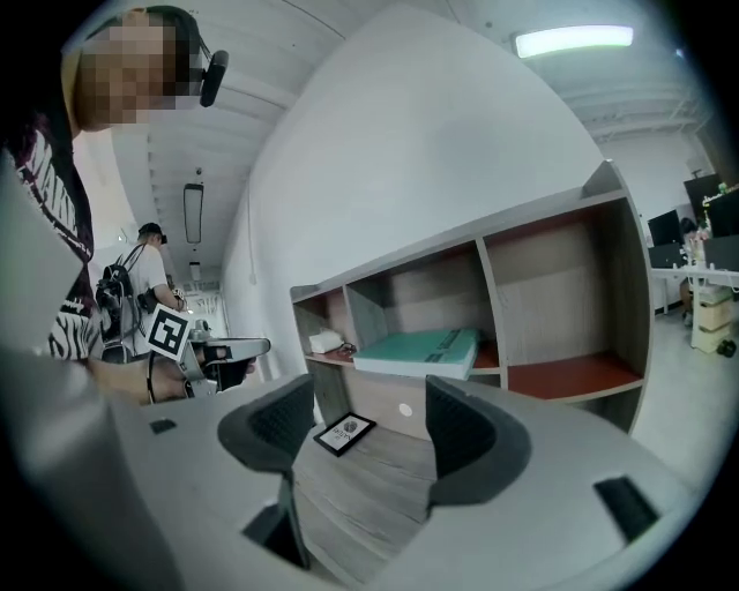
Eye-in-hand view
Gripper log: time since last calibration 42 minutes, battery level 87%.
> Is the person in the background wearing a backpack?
Yes, the person in the background has a dark backpack on.
> If I'm looking through this camera, how far away is the point at x=338, y=257?
about 61.1 cm
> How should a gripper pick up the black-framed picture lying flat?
Grip the frame's edges gently.
> What's the z-distance of the point at x=381, y=305 from the camera?
about 51.2 cm
> Let me check the distance from the point at x=394, y=382 to the book at x=422, y=350.
about 27.1 cm
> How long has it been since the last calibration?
It has been 42 minutes since the last calibration.
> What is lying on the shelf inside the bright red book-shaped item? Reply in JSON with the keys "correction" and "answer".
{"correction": "The book-shaped item on the shelf is teal green, not bright red.", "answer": "It looks closed, so its inside can't be seen."}
> Tell me how far into the scene the book at x=422, y=350 sits, measured from the camera.
about 31.6 cm
